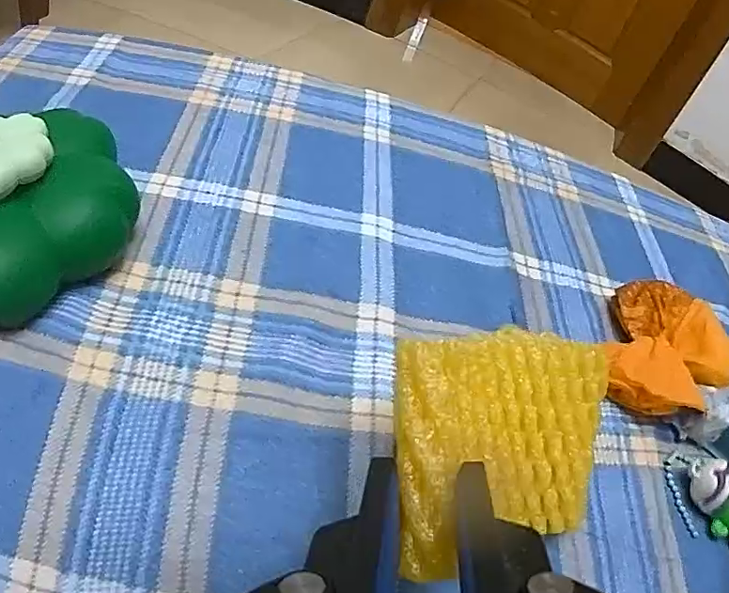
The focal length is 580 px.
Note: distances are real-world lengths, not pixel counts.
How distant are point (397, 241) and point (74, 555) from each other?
161 mm

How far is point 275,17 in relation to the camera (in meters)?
1.617

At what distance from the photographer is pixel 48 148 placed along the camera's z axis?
0.161m

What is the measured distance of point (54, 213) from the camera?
0.160m

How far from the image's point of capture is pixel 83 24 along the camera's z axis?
1354mm

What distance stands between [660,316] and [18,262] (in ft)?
0.764

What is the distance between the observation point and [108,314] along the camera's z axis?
0.171 meters

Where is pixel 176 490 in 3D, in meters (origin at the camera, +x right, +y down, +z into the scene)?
(-0.051, 0.050, 0.142)

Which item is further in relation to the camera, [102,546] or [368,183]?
[368,183]

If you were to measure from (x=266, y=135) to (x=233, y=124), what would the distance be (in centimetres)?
1.7

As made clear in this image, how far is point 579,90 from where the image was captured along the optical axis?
1.784 metres

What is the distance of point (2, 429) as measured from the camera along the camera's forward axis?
13.6 centimetres

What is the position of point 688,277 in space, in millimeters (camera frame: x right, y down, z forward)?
(172, -12, 275)

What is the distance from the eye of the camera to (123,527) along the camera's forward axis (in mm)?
131

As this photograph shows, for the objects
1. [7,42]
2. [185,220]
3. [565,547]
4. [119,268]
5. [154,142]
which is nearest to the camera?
[565,547]

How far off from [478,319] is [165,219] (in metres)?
0.122

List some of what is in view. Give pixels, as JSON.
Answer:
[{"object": "yellow foam net", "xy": [497, 413]}]

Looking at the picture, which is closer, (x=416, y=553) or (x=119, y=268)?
(x=416, y=553)
